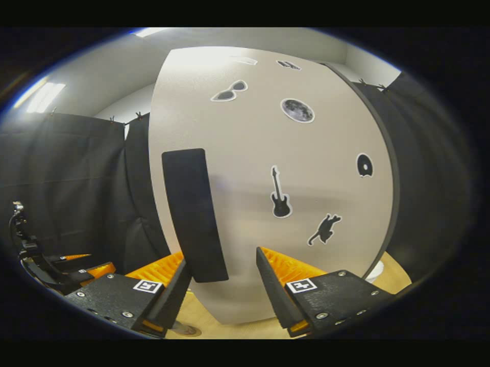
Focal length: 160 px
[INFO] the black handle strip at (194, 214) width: 3cm.
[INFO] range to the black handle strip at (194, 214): 12cm.
